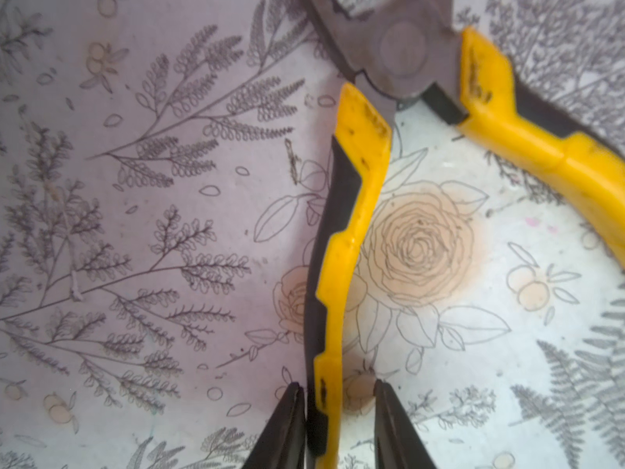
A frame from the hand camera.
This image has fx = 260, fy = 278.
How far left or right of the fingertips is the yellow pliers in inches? right 0.5
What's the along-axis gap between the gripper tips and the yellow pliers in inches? 0.7
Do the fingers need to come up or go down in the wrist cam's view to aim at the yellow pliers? up
